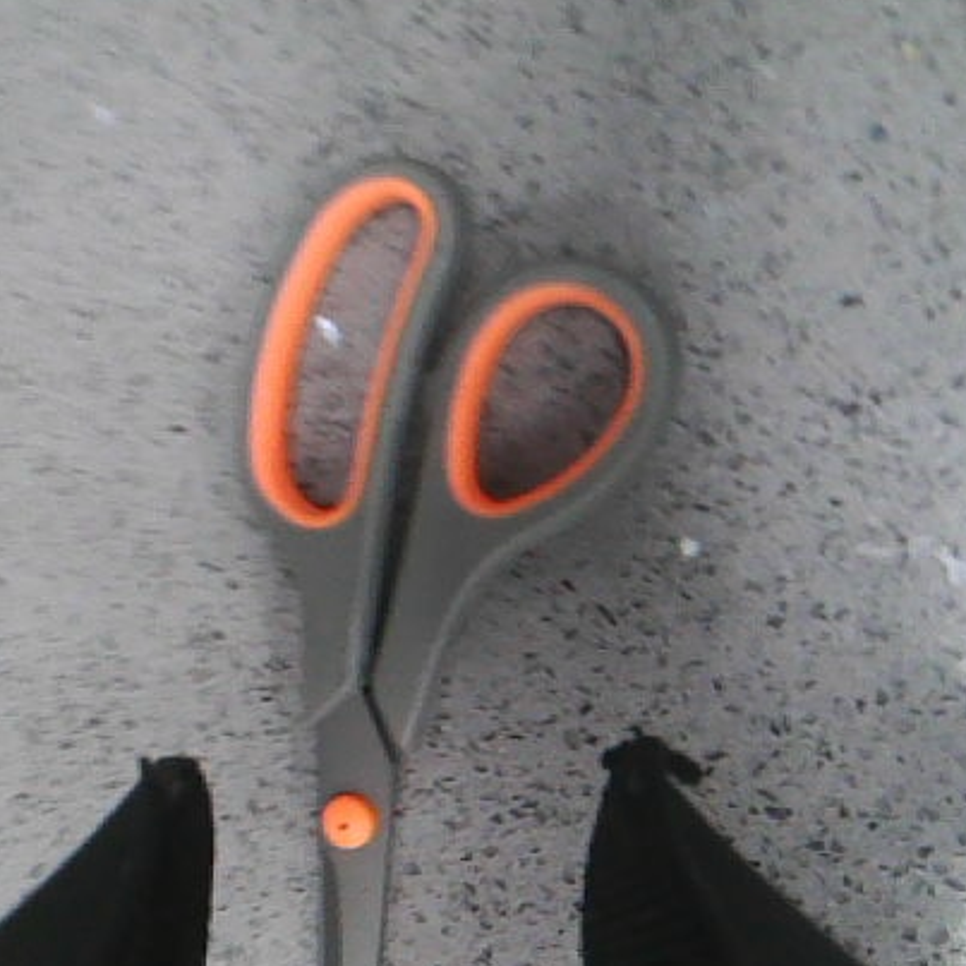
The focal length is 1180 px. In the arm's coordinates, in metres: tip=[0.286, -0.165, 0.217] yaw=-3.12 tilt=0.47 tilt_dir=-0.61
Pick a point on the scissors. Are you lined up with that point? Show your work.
Scissors: at (389, 557)
Where the gripper would land: (603, 660)
Gap right in the picture ≈ -0.040 m
Gap up in the picture ≈ 0.015 m
Picture right, in the arm's axes = (cos(yaw), sin(yaw)) = (cos(-3.12), sin(-3.12)) = (-1.000, -0.022)
Picture up, in the arm's axes = (-sin(yaw), cos(yaw)) = (0.022, -1.000)
Move = gap right · picture right + gap up · picture up = -0.040 · (-1.000, -0.022) + 0.015 · (0.022, -1.000) = (0.040, -0.014) m
Target = tip + move = (0.286, -0.165) + (0.040, -0.014) = (0.326, -0.179) m
Distance to move = √(0.040² + (-0.014)²) = 0.042 m
Lined up (within 0.02 m)? 0.042 ≥ 0.02, so no
